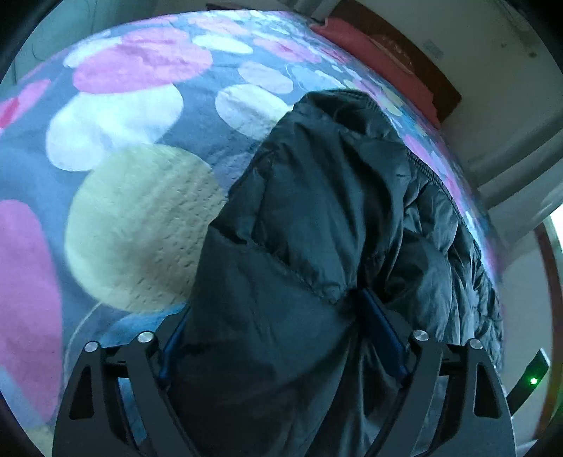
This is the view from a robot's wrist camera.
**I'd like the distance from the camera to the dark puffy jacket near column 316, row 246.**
3.8 inches

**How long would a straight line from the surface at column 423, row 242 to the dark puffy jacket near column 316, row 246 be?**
3.4 inches

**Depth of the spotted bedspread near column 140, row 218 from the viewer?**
3.9 inches

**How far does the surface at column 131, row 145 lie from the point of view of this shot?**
4.2 inches

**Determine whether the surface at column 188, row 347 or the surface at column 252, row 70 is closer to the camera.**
the surface at column 188, row 347

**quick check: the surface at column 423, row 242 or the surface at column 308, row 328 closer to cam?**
the surface at column 308, row 328

